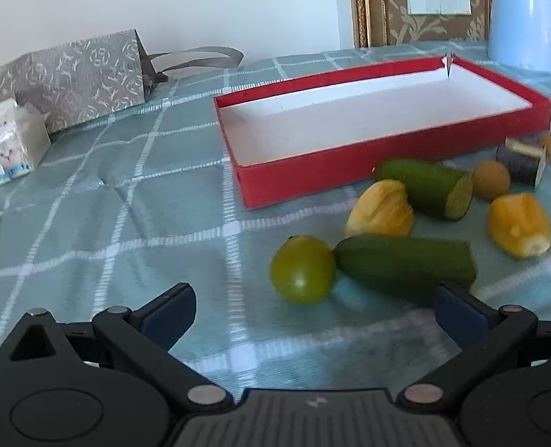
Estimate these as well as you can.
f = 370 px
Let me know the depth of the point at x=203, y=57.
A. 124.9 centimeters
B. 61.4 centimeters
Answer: B.
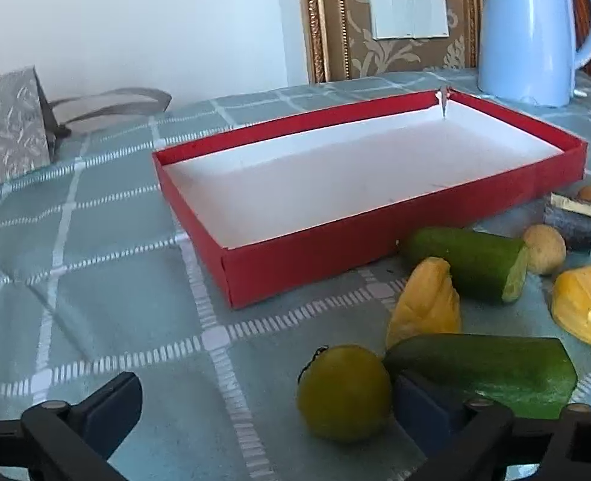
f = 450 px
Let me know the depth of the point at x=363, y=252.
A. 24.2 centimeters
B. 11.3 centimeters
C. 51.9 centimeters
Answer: A.
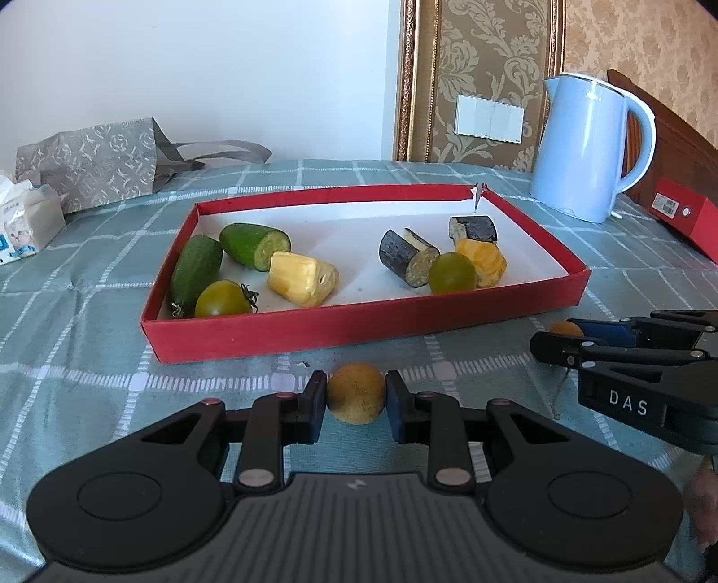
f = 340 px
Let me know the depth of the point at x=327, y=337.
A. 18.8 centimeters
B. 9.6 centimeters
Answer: A.
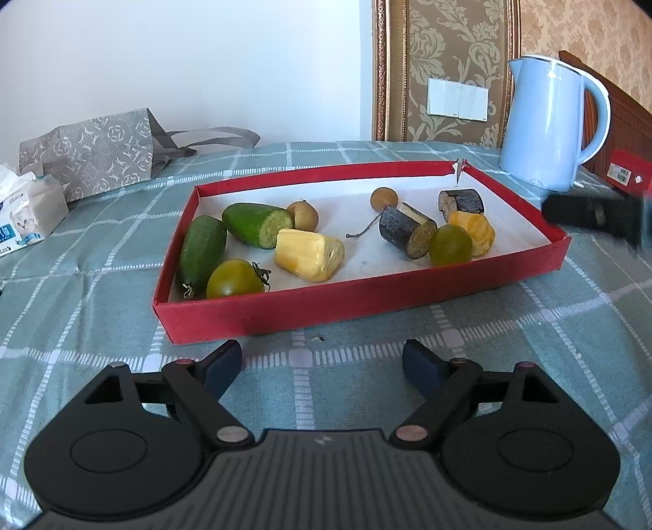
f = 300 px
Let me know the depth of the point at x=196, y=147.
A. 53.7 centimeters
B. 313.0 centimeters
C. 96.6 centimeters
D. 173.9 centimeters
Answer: A.
